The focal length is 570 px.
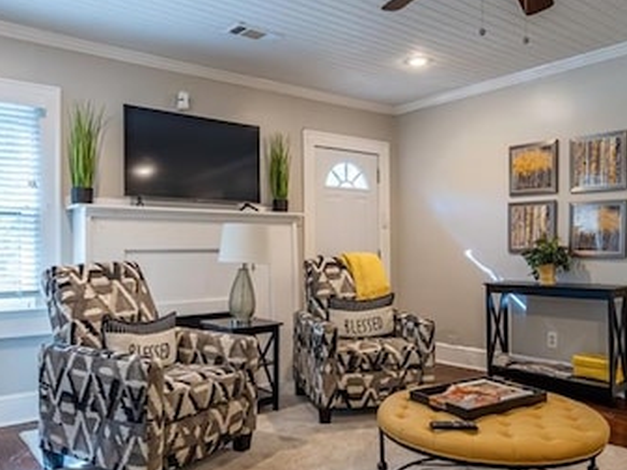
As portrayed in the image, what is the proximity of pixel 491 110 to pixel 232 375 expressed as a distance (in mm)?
3374

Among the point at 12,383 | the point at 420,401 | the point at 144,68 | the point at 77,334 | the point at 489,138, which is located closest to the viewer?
the point at 420,401

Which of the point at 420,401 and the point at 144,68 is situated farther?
the point at 144,68

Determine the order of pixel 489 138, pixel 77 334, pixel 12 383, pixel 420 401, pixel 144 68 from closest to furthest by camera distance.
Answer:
pixel 420 401 → pixel 77 334 → pixel 12 383 → pixel 144 68 → pixel 489 138

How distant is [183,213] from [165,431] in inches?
78.9

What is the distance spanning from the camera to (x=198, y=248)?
4290mm

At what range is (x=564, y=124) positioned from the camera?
14.6 ft

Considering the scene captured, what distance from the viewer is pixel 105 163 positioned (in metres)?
4.00

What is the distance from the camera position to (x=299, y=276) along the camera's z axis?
4935 millimetres

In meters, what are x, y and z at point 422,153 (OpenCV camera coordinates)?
(1.06, -0.78, 5.56)

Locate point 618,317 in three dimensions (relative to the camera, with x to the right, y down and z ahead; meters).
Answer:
(2.15, 0.59, 3.99)

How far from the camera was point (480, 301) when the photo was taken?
196 inches

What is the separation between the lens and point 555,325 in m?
4.44

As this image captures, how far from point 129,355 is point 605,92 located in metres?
3.75

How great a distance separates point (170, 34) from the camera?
3821mm

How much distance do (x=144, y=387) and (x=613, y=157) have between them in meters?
3.57

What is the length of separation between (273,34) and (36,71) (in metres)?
1.55

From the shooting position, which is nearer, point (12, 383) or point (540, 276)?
point (12, 383)

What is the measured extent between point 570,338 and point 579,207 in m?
1.00

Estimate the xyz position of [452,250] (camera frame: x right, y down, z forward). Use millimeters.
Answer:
(1283, 153, 5243)

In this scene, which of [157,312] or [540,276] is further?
[540,276]

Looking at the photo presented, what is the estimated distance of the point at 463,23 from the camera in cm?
366

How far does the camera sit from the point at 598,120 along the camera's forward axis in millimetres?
4253
